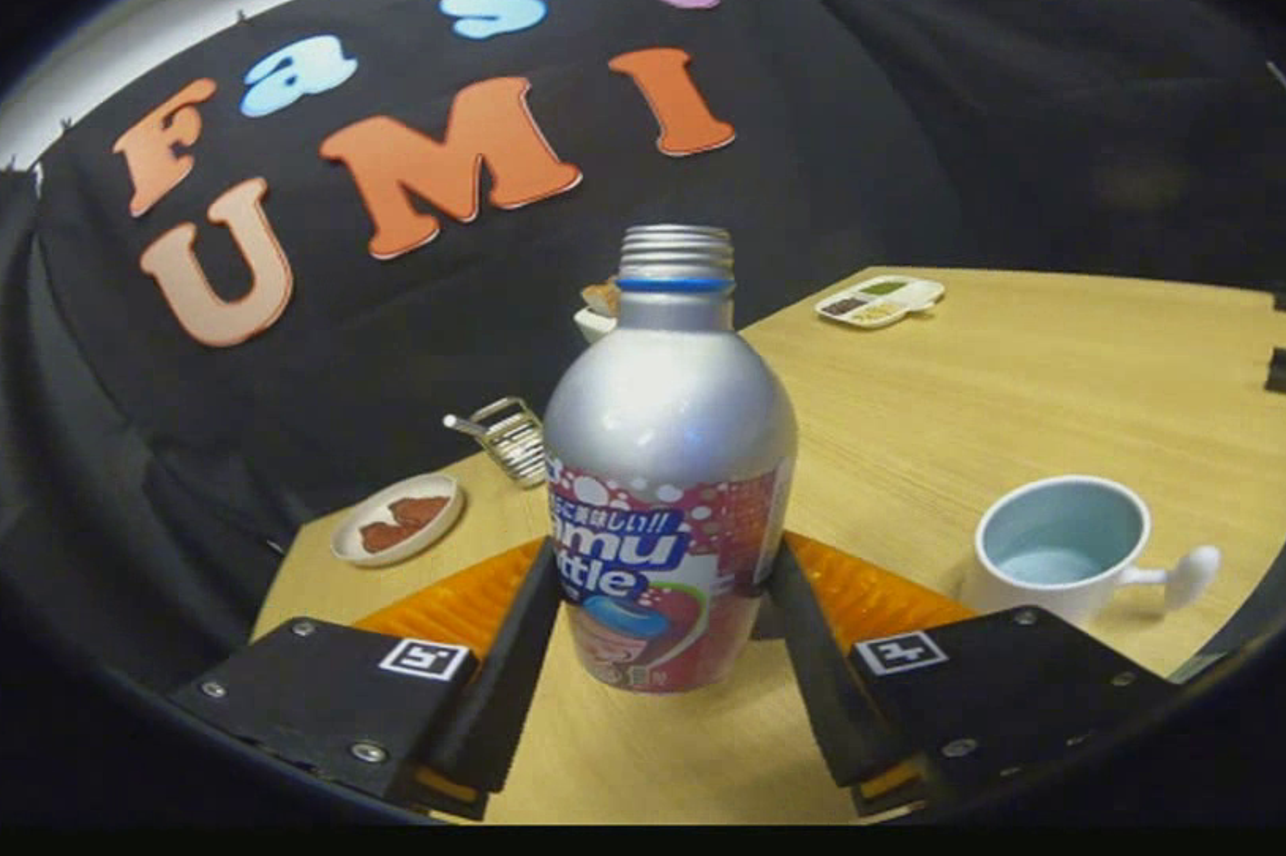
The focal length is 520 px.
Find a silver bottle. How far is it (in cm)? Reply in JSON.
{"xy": [669, 469], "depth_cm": 10.3}
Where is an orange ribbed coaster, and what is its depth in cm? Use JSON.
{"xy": [468, 596], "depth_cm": 10.4}
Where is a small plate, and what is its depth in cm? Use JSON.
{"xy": [397, 520], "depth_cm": 56.5}
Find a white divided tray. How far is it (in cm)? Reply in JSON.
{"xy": [877, 300], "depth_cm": 57.9}
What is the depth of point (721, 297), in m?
0.12
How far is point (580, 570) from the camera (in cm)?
11.8
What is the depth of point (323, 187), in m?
0.62
